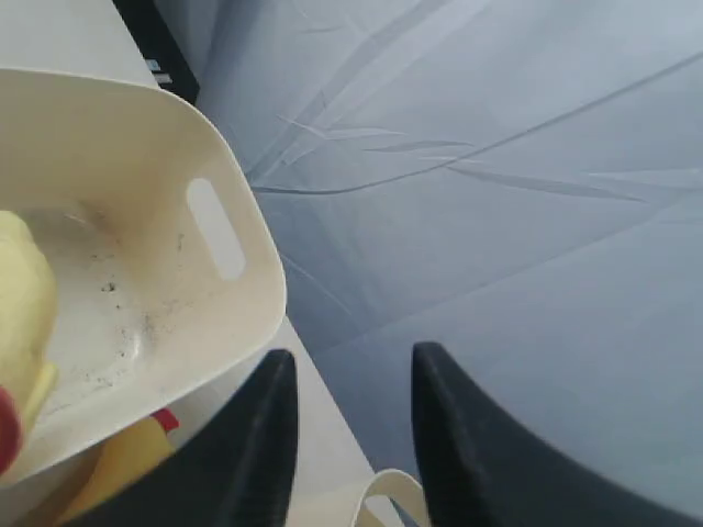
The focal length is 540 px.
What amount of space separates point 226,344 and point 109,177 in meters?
0.142

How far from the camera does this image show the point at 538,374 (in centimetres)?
59.5

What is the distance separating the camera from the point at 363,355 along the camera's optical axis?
27.34 inches

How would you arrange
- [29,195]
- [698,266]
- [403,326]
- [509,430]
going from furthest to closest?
[403,326] → [698,266] → [29,195] → [509,430]

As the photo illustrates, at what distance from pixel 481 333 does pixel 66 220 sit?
0.432 m

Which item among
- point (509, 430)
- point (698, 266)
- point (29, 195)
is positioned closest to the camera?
point (509, 430)

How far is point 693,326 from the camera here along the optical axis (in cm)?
51.2

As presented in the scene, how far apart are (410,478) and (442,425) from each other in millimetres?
360

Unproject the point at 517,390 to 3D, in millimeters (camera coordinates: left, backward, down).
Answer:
(-189, -612, 169)

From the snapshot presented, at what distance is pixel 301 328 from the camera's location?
730mm

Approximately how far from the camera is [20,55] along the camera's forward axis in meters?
0.414

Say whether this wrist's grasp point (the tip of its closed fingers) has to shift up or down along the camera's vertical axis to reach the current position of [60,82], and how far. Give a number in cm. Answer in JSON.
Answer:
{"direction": "up", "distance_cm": 11.3}

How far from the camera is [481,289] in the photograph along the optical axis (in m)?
0.597

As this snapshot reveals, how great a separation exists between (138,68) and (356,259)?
314 millimetres

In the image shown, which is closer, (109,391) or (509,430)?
(509,430)

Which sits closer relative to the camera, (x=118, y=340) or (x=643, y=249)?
(x=118, y=340)

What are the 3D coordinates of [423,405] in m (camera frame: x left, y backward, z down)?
(-0.014, -0.105, 0.032)

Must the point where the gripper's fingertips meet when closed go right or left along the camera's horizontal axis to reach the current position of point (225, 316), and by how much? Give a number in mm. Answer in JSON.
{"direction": "left", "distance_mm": 86}

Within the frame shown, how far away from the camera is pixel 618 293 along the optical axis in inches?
21.01

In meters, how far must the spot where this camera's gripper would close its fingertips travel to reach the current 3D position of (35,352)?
0.161

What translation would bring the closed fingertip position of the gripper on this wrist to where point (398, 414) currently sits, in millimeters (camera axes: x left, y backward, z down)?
(-60, -574, 189)

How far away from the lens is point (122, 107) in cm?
31.3

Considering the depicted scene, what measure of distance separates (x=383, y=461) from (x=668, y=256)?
0.434 meters

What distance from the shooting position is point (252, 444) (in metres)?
0.080

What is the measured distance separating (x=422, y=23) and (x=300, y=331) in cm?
41.1

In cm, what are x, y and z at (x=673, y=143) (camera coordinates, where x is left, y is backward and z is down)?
(-28.3, -47.7, -8.5)
